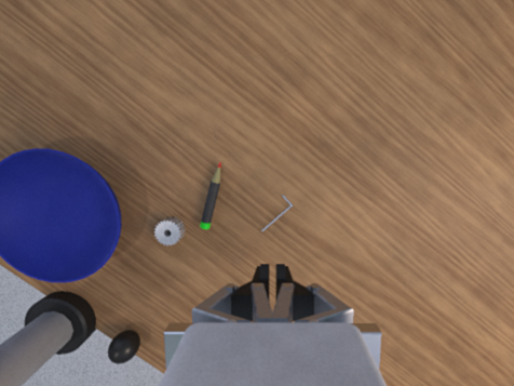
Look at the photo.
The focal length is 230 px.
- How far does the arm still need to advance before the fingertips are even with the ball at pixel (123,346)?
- Approximately 14 cm.
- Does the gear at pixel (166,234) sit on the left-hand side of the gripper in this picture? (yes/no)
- yes
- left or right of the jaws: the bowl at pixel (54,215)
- Pretty sure it's left.
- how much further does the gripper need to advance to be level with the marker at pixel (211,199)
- 15 cm along the approach axis.
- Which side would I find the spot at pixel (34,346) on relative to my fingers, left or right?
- Confirmed: left.
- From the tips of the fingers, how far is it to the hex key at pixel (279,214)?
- 17 cm from the fingertips.
